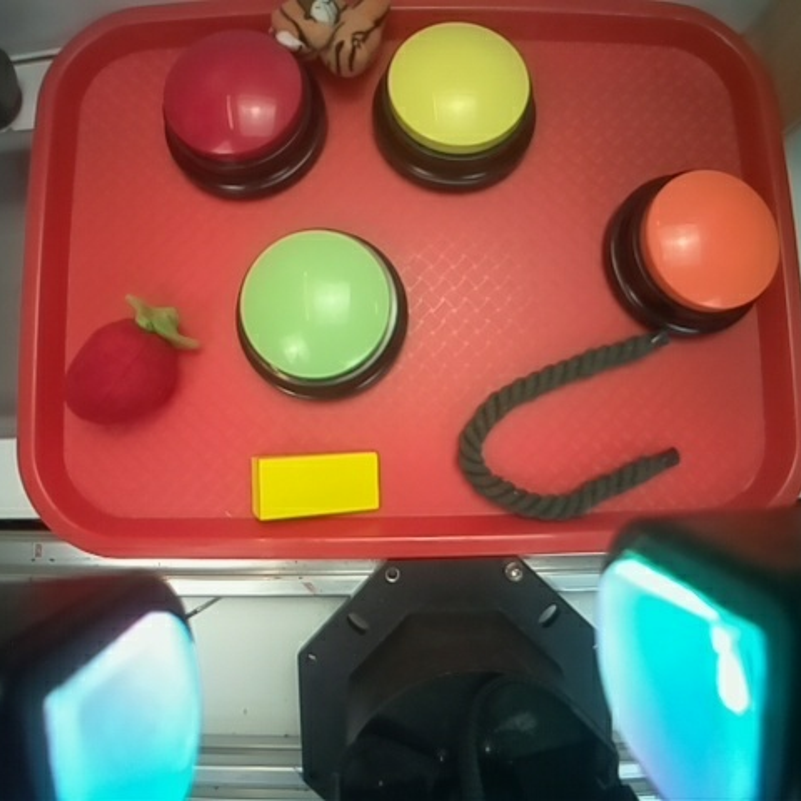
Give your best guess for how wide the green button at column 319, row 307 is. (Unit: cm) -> 8.0 centimetres.
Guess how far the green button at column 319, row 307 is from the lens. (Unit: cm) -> 25.5 centimetres.
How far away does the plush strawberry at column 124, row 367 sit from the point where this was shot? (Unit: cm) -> 24.9 centimetres.
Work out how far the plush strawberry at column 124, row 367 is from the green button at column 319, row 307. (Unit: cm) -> 9.4 centimetres.
